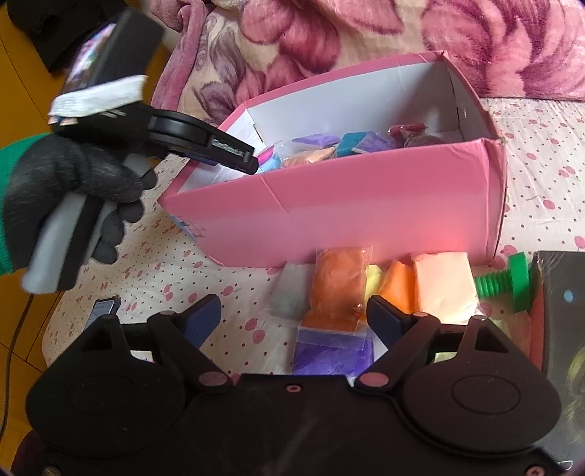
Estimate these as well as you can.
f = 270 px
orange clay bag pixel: column 338, row 289
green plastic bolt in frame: yes
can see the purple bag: yes
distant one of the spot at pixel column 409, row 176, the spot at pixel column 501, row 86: the spot at pixel column 501, row 86
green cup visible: no
